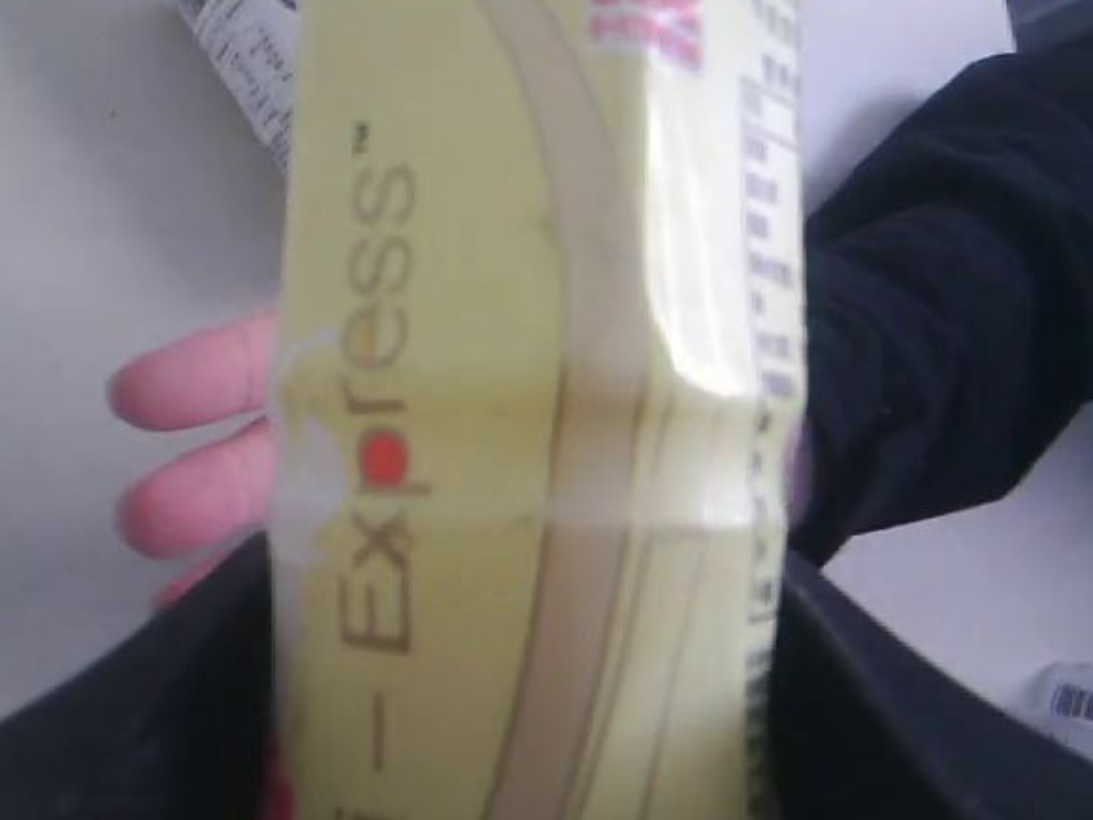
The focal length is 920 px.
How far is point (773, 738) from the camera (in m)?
0.103
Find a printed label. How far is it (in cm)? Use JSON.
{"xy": [236, 32], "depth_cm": 27.9}
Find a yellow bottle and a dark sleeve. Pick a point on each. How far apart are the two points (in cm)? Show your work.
Yellow bottle: pixel (522, 381), depth ≈ 8.2 cm
Dark sleeve: pixel (975, 287), depth ≈ 36.8 cm
Difference across the image ≈ 18.2 cm
Depth difference = 36.8 - 8.2 = 28.6 cm
Distance = √(difference across the image² + depth difference²) = √(18.2² + 28.6²) = 33.9 cm
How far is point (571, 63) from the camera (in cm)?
8.6
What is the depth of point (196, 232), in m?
0.305
